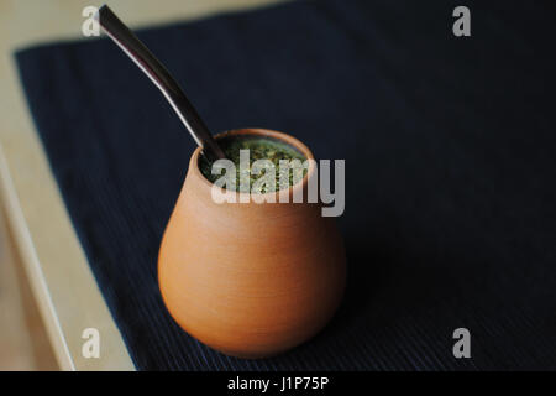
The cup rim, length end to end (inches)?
2.2 in.

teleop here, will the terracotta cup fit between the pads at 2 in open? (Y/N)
N.

